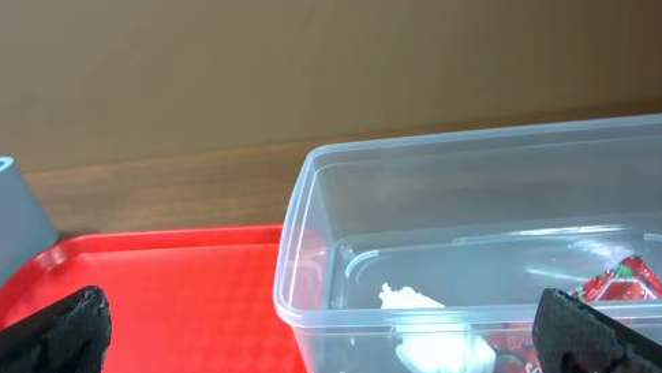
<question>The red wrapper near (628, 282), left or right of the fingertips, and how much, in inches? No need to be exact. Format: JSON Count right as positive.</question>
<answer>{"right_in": 8}</answer>
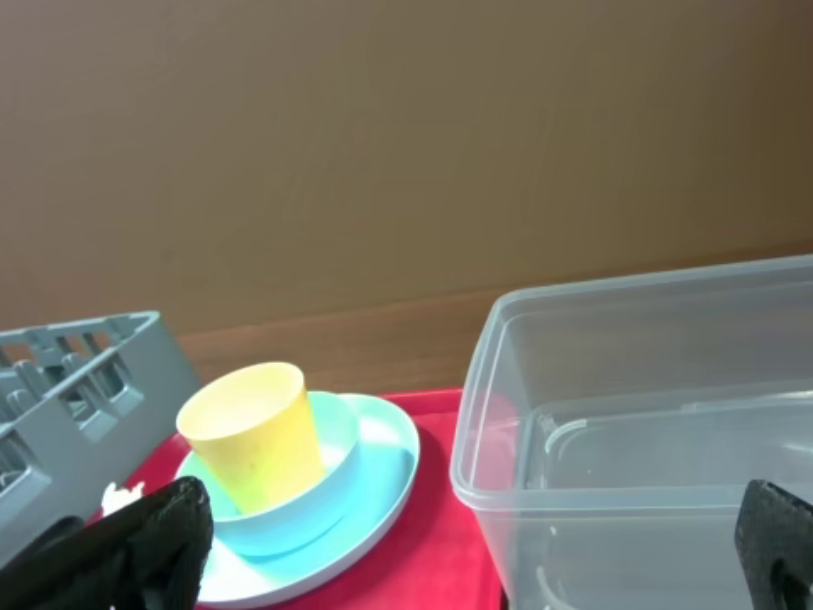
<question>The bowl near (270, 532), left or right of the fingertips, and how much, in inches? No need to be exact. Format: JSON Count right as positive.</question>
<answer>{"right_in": -4}</answer>
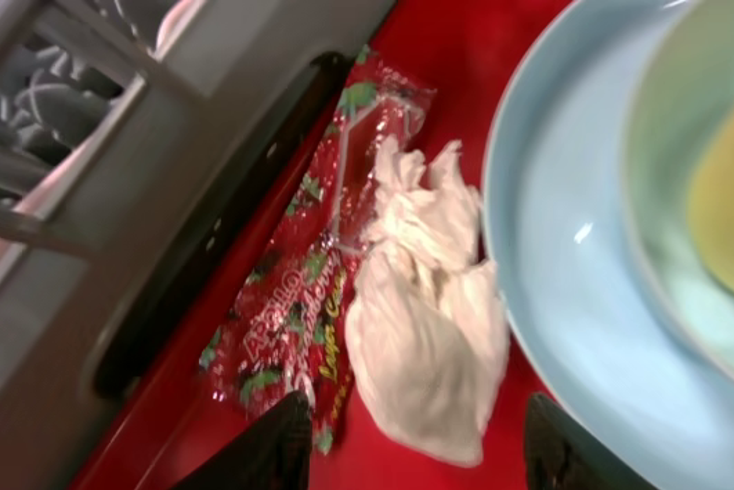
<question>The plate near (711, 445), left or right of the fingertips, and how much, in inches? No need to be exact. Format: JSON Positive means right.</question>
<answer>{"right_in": 3}</answer>
